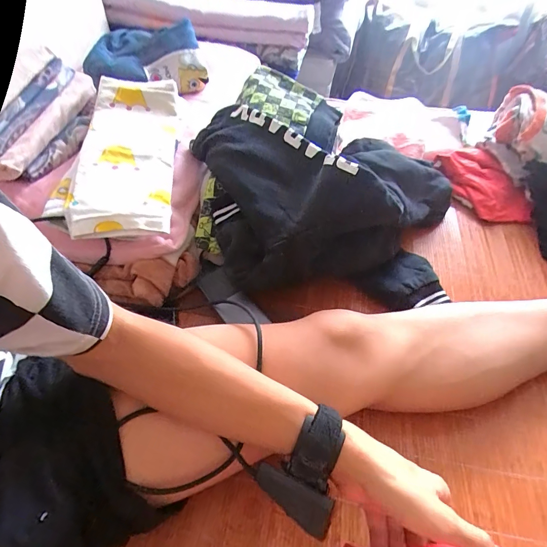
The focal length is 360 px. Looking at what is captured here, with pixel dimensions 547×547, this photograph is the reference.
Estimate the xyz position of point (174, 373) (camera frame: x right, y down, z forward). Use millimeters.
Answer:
(-85, 86, 308)

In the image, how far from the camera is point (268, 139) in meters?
0.52

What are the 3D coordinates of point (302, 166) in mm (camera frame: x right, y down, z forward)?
(41, -150, 503)

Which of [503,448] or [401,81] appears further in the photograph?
[401,81]

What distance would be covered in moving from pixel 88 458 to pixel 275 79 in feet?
2.09

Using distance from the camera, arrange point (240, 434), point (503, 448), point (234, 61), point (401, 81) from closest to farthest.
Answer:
point (240, 434) → point (503, 448) → point (234, 61) → point (401, 81)

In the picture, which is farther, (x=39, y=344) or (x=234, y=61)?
(x=234, y=61)

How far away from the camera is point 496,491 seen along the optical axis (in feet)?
1.29

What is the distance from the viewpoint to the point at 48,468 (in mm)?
302

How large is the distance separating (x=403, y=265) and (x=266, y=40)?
2.605 feet

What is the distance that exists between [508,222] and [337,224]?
1.381ft

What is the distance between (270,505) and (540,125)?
0.79 meters

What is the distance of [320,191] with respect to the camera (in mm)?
476

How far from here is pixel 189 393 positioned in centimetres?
31.0

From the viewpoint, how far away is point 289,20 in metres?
0.98

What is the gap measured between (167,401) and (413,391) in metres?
0.28

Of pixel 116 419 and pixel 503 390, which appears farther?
pixel 503 390

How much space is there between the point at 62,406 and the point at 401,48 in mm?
1750

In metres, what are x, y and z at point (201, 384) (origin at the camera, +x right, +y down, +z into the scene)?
(-0.062, 0.095, 0.307)

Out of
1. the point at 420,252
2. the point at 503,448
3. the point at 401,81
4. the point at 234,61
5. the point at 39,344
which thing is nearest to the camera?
the point at 39,344

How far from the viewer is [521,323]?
447 millimetres

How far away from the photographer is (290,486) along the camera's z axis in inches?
11.76

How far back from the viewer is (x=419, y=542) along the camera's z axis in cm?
32.5
